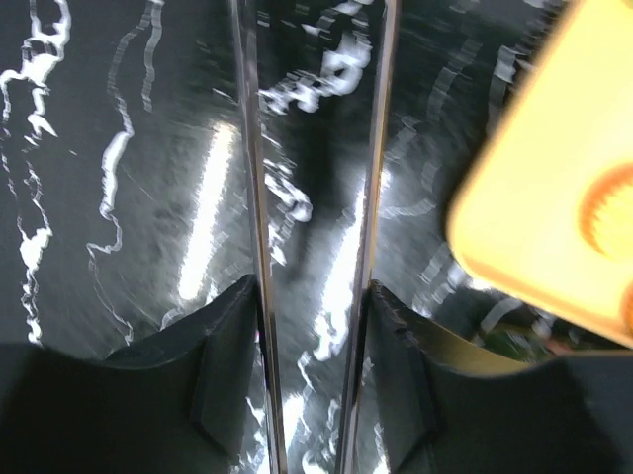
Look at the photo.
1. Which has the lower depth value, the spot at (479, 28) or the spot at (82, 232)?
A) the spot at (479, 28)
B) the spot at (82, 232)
A)
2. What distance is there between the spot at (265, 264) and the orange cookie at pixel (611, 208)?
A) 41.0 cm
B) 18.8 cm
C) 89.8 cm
B)
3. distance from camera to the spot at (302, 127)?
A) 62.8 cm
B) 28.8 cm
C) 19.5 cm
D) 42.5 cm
C)
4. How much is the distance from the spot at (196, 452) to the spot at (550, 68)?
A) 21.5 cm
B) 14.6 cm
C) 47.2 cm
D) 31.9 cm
A)
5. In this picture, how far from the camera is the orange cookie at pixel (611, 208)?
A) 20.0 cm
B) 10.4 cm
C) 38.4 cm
A)
